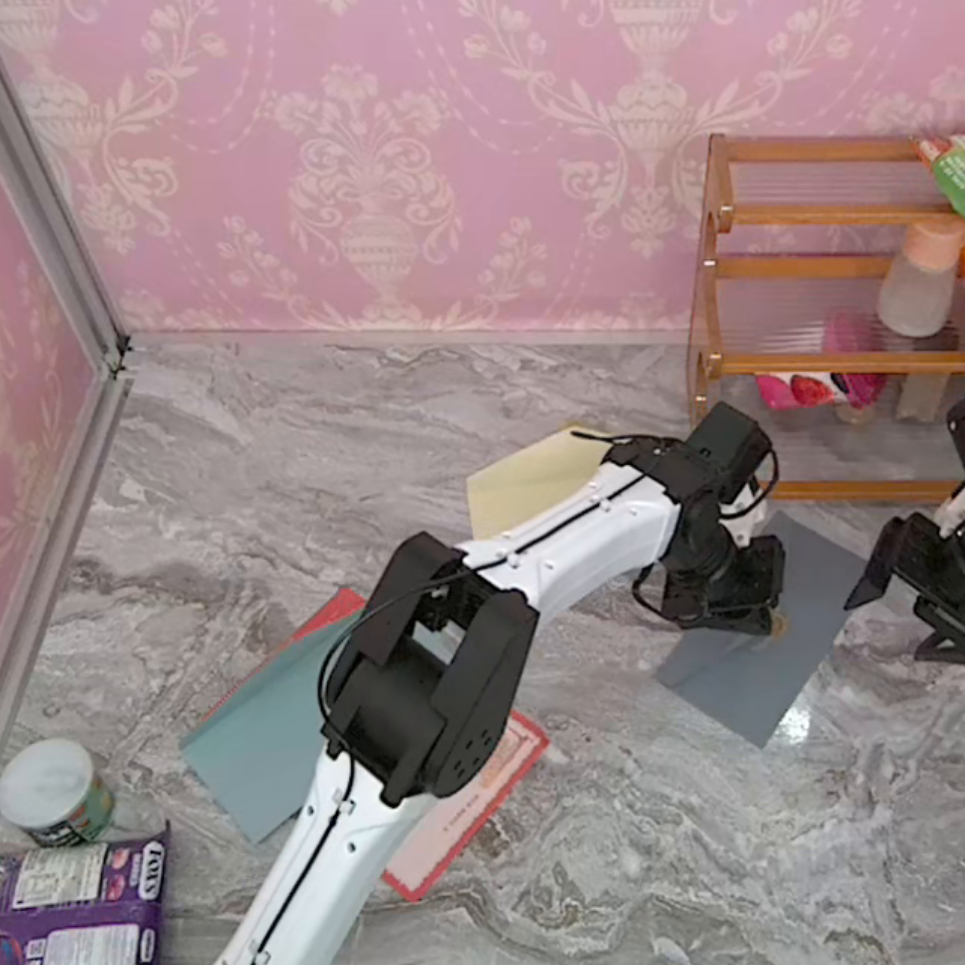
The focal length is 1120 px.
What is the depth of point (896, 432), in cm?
115.1
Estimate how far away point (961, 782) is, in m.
0.92
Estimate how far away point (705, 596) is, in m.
0.90
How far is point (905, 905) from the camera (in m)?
0.85
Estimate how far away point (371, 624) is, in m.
0.64
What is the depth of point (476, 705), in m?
0.61
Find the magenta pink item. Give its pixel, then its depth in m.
(776, 389), 1.104 m
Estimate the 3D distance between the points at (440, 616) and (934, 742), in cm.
48.7
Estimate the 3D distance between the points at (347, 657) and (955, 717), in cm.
55.7
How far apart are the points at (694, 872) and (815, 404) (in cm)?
46.0
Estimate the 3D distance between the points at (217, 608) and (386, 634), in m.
0.44
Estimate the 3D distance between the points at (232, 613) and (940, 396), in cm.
70.4
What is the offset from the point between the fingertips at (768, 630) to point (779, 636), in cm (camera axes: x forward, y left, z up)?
0.4, -1.0, -0.6
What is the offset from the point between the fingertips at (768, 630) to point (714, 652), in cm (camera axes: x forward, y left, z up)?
-1.1, 5.0, -1.8
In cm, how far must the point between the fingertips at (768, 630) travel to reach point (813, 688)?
6.4
